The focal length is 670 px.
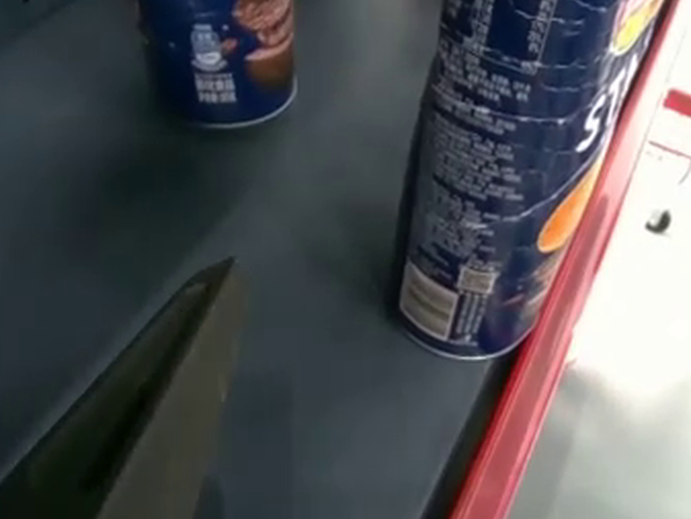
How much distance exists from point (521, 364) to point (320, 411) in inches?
3.40

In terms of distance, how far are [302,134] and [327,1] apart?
10.9 cm

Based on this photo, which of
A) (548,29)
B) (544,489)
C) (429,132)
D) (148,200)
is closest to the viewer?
(548,29)

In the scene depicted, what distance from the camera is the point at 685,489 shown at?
3.696 ft

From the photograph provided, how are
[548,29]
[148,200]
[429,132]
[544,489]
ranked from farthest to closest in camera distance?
[544,489]
[148,200]
[429,132]
[548,29]

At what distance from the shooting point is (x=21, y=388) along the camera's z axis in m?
0.255

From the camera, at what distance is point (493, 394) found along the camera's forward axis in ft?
0.867

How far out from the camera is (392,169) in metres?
0.318

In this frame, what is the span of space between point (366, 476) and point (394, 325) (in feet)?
0.209

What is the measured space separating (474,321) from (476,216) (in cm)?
5.1

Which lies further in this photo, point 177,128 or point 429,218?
point 177,128

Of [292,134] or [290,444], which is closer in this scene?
[290,444]

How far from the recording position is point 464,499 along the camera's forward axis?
236mm

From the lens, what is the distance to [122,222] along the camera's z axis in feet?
0.987

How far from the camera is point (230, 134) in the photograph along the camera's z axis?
33.2cm

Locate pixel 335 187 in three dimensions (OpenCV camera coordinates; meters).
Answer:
(-0.003, -0.032, 0.312)

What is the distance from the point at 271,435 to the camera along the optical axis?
24.1cm

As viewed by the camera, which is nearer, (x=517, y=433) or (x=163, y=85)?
(x=517, y=433)

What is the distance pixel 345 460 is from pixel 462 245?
8.6cm

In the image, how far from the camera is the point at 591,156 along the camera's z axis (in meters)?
0.205

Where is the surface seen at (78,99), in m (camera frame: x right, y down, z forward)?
(-0.121, -0.073, 0.344)

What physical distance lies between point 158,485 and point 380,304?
0.189 metres

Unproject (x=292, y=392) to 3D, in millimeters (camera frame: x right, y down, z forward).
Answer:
(-19, 49, 251)
